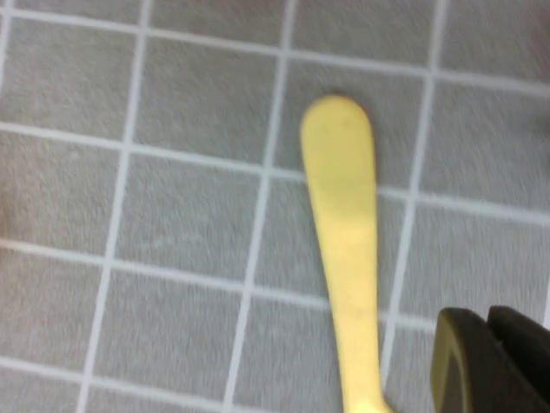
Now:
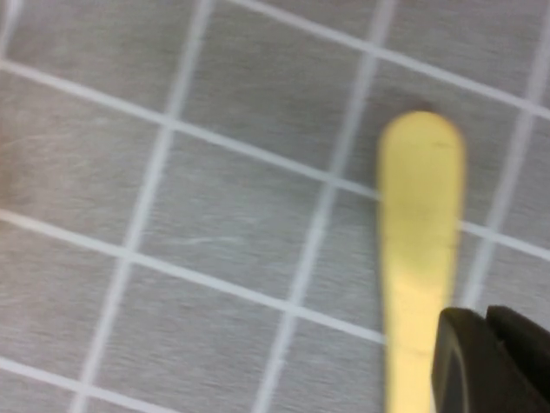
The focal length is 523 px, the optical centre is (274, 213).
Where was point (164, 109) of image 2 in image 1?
[121, 136]
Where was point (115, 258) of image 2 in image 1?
[99, 267]
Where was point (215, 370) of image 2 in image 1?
[192, 349]
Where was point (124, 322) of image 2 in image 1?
[112, 317]
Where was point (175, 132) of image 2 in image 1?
[132, 154]
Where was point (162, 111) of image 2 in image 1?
[120, 139]
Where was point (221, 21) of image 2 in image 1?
[156, 57]
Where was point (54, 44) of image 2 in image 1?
[30, 104]
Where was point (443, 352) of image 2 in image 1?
on the gripper
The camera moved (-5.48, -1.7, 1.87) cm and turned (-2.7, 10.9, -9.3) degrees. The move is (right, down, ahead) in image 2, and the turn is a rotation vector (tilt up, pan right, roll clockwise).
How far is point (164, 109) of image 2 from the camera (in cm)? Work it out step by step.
Match in image 1: (121, 136)
Lens distortion: small
Without the rotation = (121, 136) rotated by (2.7, -10.9, 9.3) degrees = (22, 69)
Parallax in x = 22 - 164 = -142 px
Pixels from centre = 22 - 274 = -252 px
Depth = (focal length * move right - pixels from centre * move ahead) / parallax = (523 * (-5.48) - (-252) * 1.87) / (-142) = (-2866.04 - (-471.24)) / (-142) = -2394.8 / (-142) = 16.9 cm
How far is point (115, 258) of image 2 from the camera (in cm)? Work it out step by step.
Match in image 1: (99, 267)
Lens distortion: small
Without the rotation = (99, 267) rotated by (2.7, -10.9, 9.3) degrees = (-25, 206)
Parallax in x = -25 - 115 = -140 px
Pixels from centre = -25 - 274 = -299 px
Depth = (focal length * move right - pixels from centre * move ahead) / parallax = (523 * (-5.48) - (-299) * 1.87) / (-140) = (-2866.04 - (-559.13)) / (-140) = -2306.91 / (-140) = 16.5 cm
